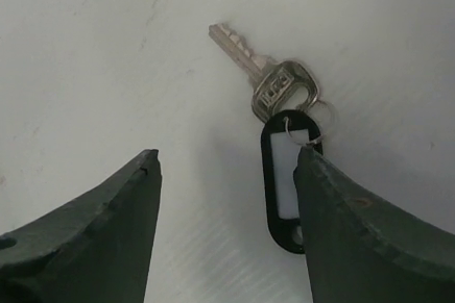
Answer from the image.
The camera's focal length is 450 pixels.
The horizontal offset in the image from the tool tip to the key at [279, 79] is 1.8 centimeters to the right.
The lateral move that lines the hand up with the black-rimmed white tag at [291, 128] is 2.1 centimeters to the right.
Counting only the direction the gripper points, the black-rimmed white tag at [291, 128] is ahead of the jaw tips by 1.0 centimeters.
